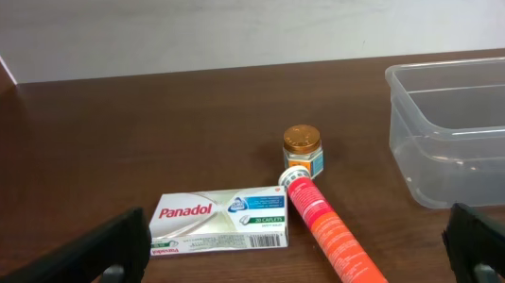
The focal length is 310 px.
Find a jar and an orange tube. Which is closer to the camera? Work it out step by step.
Jar: at (303, 149), depth ≈ 31.6 cm
Orange tube: at (330, 236), depth ≈ 24.7 cm
Depths: 24.7 < 31.6
Answer: orange tube
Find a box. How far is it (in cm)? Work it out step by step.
Pixel: (227, 220)
Edge pixels: (216, 191), (220, 249)
Size in pixels = √((220 − 216)² + (249 − 191)²) = 58 px
Actual size ≈ 5.3 cm
Depth = focal length × actual size ÷ size in pixels = 310 × 5.3 ÷ 58 = 28.3 cm
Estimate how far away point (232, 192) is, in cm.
29.2
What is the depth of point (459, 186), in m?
0.274
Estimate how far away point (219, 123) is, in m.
0.453
